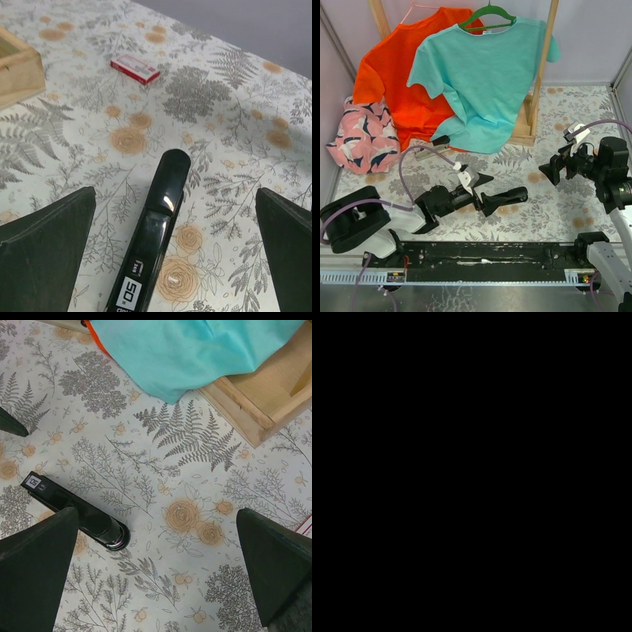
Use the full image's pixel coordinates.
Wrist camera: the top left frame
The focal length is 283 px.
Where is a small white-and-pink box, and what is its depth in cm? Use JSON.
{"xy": [135, 68], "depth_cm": 43.5}
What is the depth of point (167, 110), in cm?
40.2
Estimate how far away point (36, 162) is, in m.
0.297
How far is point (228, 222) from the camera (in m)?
0.301
